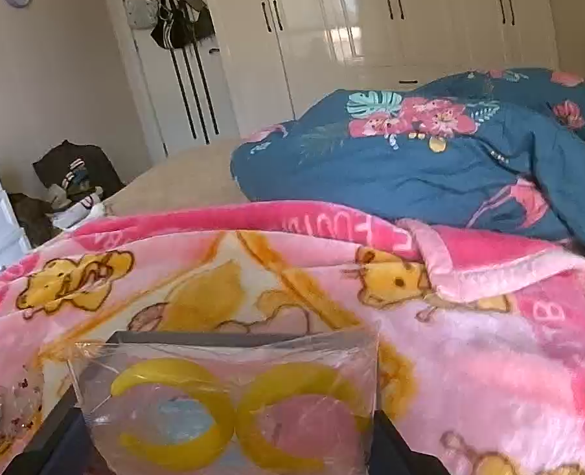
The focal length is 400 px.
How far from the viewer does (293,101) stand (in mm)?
2638

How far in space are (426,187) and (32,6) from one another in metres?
2.738

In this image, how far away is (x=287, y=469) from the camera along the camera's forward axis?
92 millimetres

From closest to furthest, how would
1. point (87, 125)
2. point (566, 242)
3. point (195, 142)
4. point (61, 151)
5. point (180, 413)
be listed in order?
point (180, 413)
point (566, 242)
point (61, 151)
point (87, 125)
point (195, 142)

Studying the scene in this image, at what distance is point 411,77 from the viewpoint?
8.027ft

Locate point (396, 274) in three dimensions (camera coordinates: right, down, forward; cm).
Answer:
(13.9, 4.5, 51.7)

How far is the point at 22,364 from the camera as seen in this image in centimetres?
43.7

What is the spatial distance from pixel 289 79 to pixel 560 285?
7.951 feet

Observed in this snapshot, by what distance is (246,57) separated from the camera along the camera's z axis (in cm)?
252.4

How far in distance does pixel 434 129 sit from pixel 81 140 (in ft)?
8.544

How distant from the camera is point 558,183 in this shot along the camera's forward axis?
529mm

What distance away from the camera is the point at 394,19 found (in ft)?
7.527

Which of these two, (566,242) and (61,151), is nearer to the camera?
(566,242)

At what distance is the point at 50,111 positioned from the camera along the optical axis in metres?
2.155

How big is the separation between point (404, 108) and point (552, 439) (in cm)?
55.8

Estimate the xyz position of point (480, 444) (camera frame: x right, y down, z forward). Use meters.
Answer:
(0.170, 0.166, 0.281)

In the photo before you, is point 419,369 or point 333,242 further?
point 333,242

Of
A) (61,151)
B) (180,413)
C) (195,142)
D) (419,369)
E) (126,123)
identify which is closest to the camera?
(180,413)

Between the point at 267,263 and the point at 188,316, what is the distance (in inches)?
6.22

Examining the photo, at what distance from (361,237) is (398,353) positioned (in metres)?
0.219

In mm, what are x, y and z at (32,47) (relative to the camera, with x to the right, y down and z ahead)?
(-1558, -1325, 1945)

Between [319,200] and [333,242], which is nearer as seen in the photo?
[333,242]

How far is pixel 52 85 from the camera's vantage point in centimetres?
217.4
